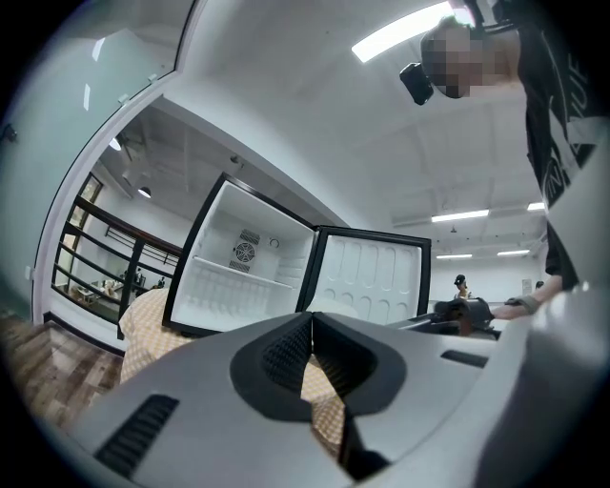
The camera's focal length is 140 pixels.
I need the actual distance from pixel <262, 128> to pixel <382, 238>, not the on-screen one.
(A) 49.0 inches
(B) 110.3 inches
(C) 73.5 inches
(C)
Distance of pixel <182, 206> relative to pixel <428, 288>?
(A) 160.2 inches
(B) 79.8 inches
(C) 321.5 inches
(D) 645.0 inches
(A)
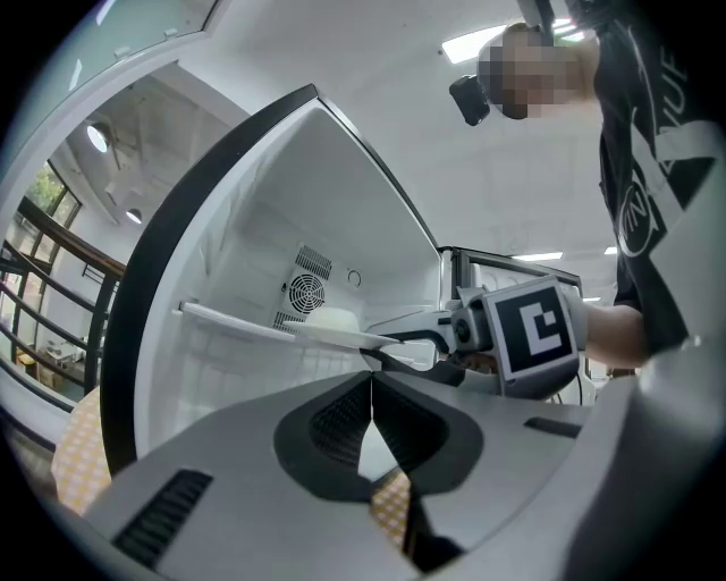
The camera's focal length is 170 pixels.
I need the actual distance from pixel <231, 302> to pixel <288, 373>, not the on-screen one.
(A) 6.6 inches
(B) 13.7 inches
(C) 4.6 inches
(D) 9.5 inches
(A)
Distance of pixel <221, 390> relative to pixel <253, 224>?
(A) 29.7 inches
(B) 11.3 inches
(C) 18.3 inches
(B)
